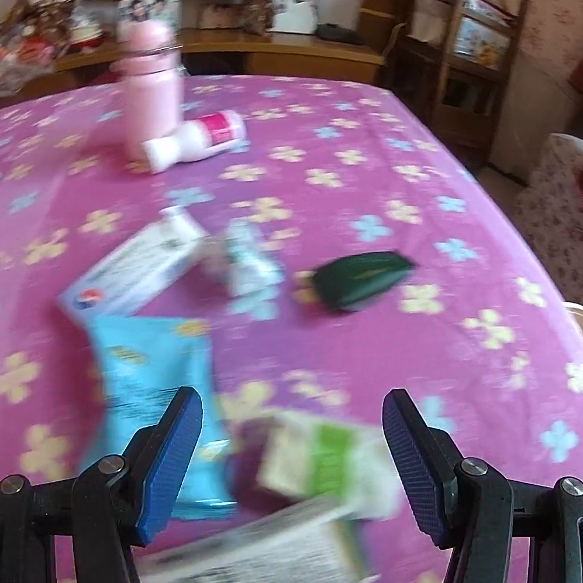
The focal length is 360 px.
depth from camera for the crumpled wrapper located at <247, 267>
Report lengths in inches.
About 9.8 inches from the camera.
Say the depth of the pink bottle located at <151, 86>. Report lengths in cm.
The pink bottle located at <151, 86> sits about 30.8 centimeters away.
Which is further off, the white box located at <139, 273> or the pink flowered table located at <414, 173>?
The more distant is the pink flowered table.
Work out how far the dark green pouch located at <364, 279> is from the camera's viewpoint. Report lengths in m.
Close to 0.264 meters.
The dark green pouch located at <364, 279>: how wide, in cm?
Something like 3.9 centimeters.
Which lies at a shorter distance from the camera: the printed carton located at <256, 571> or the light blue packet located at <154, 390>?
The printed carton is closest.
